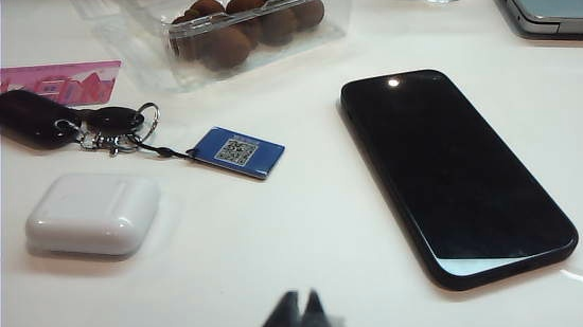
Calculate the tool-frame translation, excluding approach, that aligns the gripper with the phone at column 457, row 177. right by 7.0 cm; down by 8.2 cm
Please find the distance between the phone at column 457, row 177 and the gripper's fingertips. 19.2 cm
